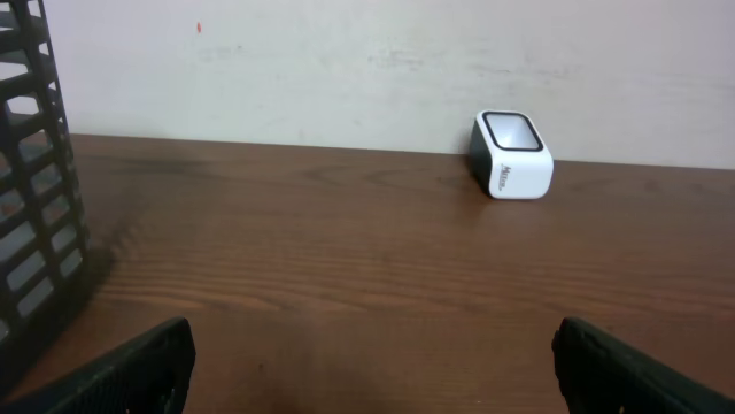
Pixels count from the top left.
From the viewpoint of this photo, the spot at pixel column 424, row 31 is 52.4 centimeters away.
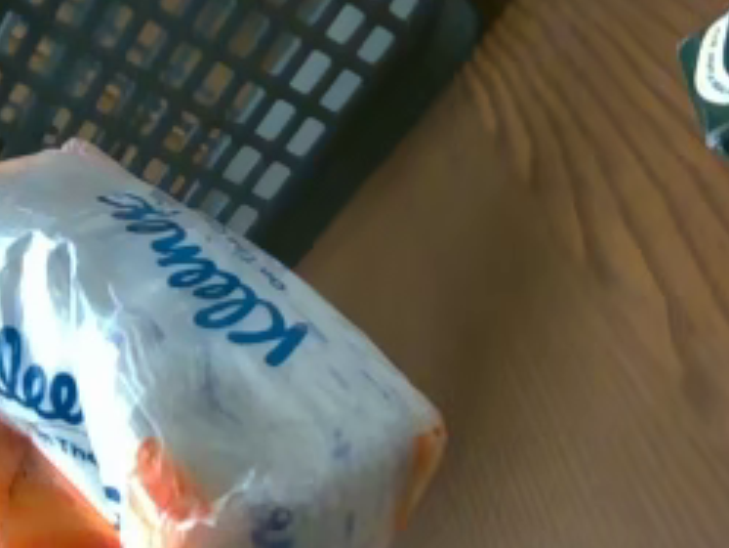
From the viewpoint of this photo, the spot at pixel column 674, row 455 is 30.2 centimeters away.
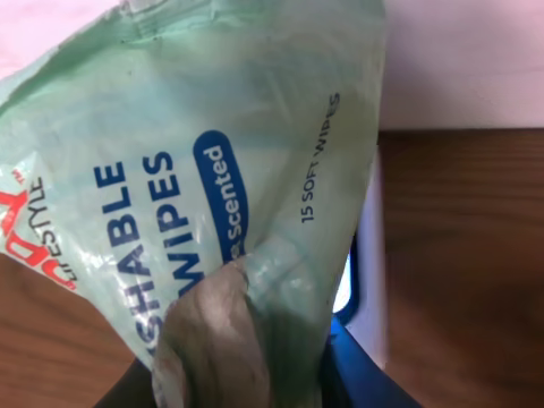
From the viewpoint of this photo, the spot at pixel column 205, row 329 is 6.4 centimeters away.
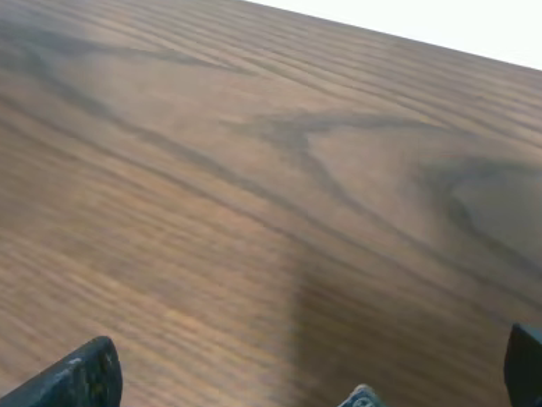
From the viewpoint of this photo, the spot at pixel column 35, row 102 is 29.7 centimeters away.
